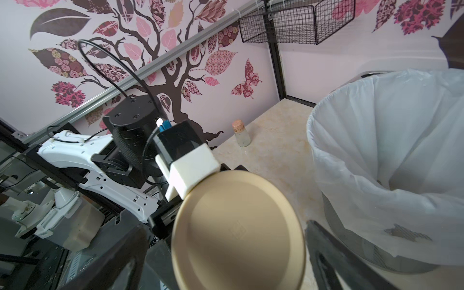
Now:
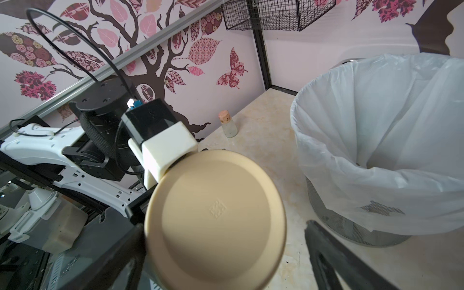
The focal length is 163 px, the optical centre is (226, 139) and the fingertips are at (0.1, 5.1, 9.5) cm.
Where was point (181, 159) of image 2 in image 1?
[205, 179]
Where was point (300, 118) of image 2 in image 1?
[317, 132]
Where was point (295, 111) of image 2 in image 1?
[312, 125]
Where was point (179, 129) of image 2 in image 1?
[204, 151]
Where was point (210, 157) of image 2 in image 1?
[231, 178]
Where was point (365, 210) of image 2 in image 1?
[387, 233]
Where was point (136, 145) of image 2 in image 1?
[164, 163]
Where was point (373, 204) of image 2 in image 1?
[397, 227]
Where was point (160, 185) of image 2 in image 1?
[185, 203]
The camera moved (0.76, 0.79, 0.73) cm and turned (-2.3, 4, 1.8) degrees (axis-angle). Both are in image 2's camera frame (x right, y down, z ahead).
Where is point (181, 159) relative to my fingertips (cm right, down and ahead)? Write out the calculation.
Same point in image 1: (205, 179)
Lens distortion: small
Without the rotation = (205, 179) rotated by (2.3, -4, -1.8) degrees = (195, 173)
Disparity in x = 195 − 181 = 14 px
Pixels from centre = 195 − 226 = -31 px
Depth = (focal length × move right − pixels from centre × move ahead) / disparity = (163 × 0.76 − (-31) × 0.73) / 14 = (123.88 − (-22.63)) / 14 = 146.51 / 14 = 10.5 cm
Right of the camera = (x − centre x) × depth / focal length = (181 − 226) × 10.5 / 163 = -2.9 cm
Down from the camera = (y − centre y) × depth / focal length = (159 − 139) × 10.5 / 163 = 1.3 cm
Offset = (right, down, depth) − fingertips = (-2.9, 1.3, 10.5) − (0.1, 5.1, 9.5) = (-3.0, -3.8, 1.0) cm
Is that point where the fingertips would close? no
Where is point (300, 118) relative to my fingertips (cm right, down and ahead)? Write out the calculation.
Same point in image 1: (317, 132)
Lens distortion: small
Without the rotation = (317, 132) rotated by (2.3, -4, -1.8) degrees = (302, 123)
Disparity in y = 123 − 118 = 5 px, too small to triangulate
Depth ≈ 30.4 cm
Right of the camera ≈ 13.9 cm
Down from the camera ≈ -3.8 cm
Offset = (right, down, depth) − fingertips = (13.9, -3.8, 30.4) − (0.1, 5.1, 9.5) = (13.8, -8.9, 20.9) cm
Is that point where the fingertips would close? no
